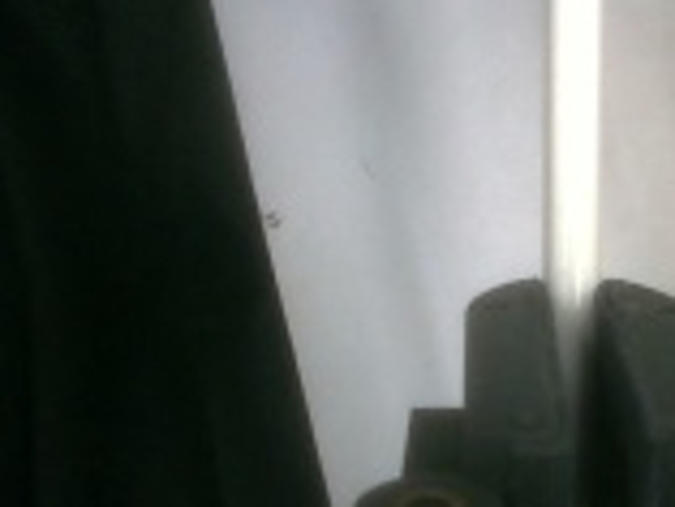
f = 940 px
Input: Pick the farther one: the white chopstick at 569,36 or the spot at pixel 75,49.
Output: The spot at pixel 75,49
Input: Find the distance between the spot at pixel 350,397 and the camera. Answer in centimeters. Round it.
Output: Around 17 cm
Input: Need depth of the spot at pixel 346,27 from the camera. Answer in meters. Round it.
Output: Around 0.18 m
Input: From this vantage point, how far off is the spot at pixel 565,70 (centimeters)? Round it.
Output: Around 8 cm
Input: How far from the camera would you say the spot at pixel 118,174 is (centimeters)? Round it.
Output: Around 24 cm
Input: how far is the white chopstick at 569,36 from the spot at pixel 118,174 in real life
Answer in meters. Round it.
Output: Around 0.18 m
